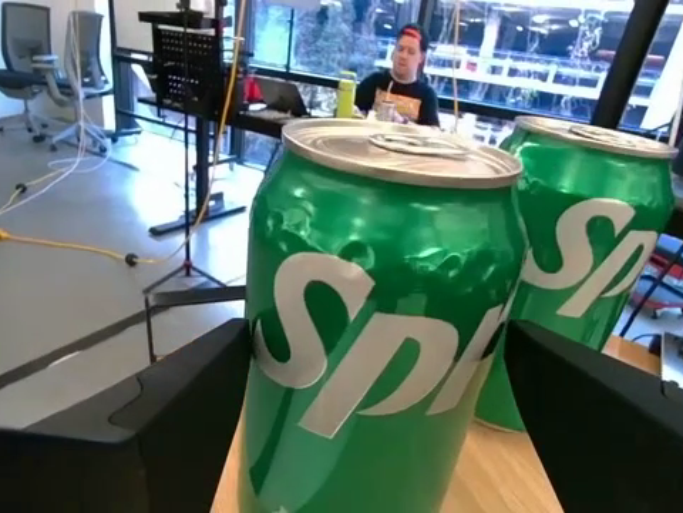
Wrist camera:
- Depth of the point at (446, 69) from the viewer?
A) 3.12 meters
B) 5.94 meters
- A
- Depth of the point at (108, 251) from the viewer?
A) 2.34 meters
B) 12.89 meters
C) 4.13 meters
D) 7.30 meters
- A
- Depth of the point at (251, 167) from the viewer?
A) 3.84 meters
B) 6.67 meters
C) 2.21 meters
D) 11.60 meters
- A
